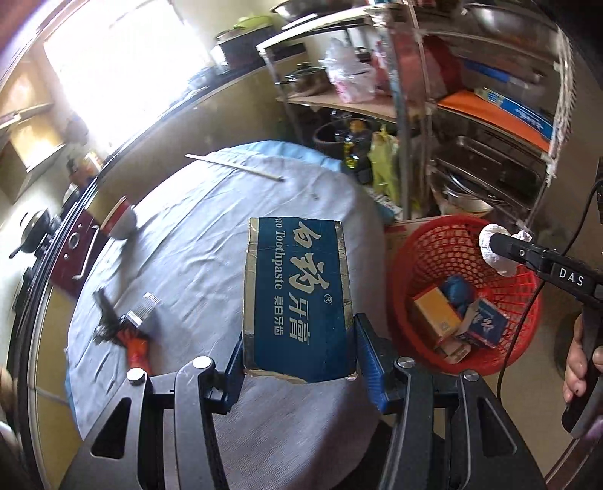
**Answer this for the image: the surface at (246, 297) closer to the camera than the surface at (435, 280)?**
yes

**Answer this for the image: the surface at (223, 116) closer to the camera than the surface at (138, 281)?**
no

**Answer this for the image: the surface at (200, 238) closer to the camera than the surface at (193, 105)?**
yes

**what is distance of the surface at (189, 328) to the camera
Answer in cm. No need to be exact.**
28

